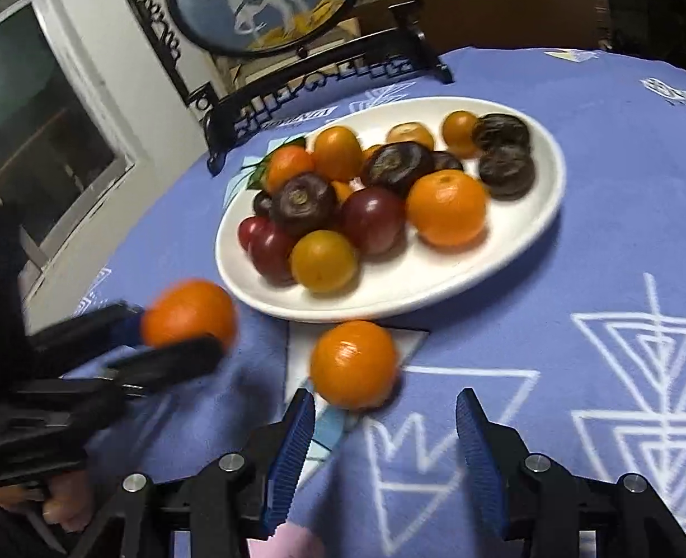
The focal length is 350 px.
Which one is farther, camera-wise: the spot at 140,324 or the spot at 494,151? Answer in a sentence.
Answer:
From the camera's viewpoint, the farther of the spot at 140,324 and the spot at 494,151 is the spot at 494,151.
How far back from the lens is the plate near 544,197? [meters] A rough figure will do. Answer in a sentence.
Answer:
Relative to the camera, the plate near 544,197 sits at a depth of 0.17 m.
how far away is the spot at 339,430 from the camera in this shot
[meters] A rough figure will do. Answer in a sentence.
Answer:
The estimated depth of the spot at 339,430 from the camera is 0.16 m.
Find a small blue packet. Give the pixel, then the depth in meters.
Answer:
I can't spot any small blue packet.
